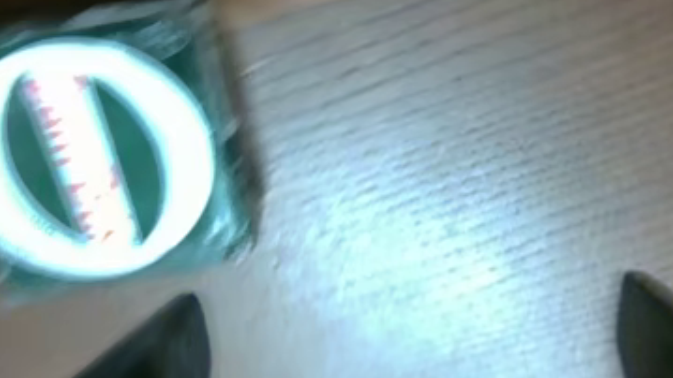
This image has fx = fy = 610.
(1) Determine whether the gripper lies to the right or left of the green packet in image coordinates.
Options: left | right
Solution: right
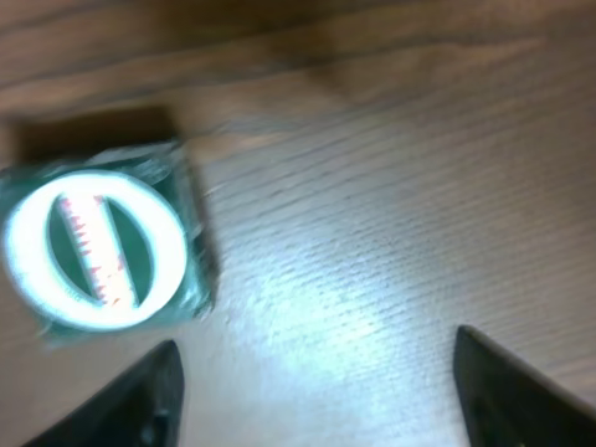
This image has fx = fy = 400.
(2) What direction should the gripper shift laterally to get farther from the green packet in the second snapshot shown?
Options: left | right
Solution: right
